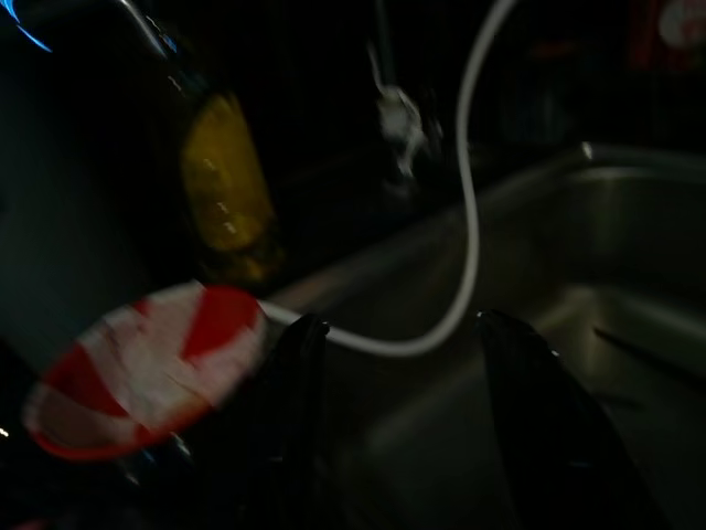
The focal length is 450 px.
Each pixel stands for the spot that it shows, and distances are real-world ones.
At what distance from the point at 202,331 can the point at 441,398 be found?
0.324 m

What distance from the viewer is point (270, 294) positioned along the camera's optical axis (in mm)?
426

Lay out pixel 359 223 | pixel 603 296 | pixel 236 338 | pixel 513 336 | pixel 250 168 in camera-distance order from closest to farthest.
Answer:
pixel 513 336
pixel 236 338
pixel 250 168
pixel 359 223
pixel 603 296

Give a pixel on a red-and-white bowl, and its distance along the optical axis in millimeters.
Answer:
[145,377], 290 millimeters

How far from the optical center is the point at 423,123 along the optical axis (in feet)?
1.480

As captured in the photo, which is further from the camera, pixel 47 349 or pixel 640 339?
pixel 640 339

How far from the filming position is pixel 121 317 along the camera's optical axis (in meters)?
0.281

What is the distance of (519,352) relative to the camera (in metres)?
0.087

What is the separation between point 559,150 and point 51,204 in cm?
55.7

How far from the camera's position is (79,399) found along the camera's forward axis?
0.835 feet

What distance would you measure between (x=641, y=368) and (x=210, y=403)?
513 mm

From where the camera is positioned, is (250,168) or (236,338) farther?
(250,168)

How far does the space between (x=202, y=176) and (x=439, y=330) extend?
0.281 m

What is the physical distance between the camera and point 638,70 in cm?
55.1

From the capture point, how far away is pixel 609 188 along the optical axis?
1.815 feet

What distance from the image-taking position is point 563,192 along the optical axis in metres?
0.561

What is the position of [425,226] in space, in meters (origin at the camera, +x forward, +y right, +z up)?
(0.493, 0.073, 0.037)

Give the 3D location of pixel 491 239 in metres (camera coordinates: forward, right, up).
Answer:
(0.526, 0.156, 0.025)
